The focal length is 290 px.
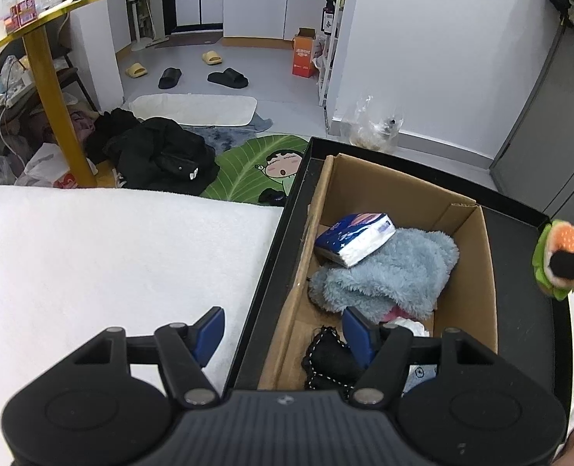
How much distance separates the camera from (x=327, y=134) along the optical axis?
1.24 meters

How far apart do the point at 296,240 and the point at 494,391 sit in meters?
0.25

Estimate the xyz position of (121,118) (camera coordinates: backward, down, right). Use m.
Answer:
(-1.089, -0.536, -0.755)

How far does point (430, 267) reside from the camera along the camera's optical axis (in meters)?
0.22

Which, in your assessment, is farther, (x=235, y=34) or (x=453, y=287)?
(x=235, y=34)

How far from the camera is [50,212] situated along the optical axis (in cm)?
29.8

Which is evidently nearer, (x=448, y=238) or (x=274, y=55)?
(x=448, y=238)

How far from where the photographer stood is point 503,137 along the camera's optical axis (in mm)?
1101

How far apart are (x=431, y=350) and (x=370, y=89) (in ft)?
3.93

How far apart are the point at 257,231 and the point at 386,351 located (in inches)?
9.58

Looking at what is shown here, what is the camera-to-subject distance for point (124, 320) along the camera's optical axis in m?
0.24

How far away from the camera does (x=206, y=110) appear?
4.160ft

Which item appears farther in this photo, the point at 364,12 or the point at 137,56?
the point at 137,56

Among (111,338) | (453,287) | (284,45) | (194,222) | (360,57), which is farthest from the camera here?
(284,45)

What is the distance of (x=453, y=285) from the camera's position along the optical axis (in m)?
0.24

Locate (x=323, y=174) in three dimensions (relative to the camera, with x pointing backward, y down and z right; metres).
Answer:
(-0.225, -0.047, 0.029)

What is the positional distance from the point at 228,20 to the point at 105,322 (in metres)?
2.34

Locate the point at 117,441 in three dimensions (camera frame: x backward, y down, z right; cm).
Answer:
(-3.8, 4.1, -3.4)

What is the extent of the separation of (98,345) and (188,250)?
221 millimetres

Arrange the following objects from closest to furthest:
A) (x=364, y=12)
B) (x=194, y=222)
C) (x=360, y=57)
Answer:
(x=194, y=222), (x=364, y=12), (x=360, y=57)

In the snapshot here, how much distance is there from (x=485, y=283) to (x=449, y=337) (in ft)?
0.49

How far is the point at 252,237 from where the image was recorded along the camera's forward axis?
1.004ft

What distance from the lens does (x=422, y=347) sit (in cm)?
8.7
